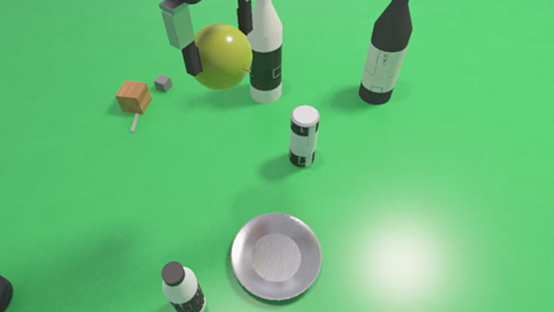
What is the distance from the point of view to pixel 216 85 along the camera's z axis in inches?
17.58

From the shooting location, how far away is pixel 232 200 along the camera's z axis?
72.2 cm

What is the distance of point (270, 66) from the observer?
80.0 cm

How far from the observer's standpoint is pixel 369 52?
0.800m

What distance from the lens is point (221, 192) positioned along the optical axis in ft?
2.404

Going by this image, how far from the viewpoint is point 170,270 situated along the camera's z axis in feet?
1.615

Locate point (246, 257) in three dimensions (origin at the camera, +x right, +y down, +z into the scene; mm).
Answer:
(-54, 175, 644)

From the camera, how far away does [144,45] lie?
1.030 m

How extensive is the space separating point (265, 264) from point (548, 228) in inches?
19.89

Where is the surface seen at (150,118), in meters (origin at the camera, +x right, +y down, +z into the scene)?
(-0.300, -0.089, 0.856)

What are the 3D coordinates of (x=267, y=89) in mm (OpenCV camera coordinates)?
(-23, -153, 851)

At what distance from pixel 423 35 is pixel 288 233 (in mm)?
716

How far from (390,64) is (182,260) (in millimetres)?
570

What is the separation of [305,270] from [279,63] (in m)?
0.439

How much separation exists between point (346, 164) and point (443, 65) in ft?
1.390

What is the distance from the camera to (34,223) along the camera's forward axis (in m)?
0.687

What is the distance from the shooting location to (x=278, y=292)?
1.978 feet
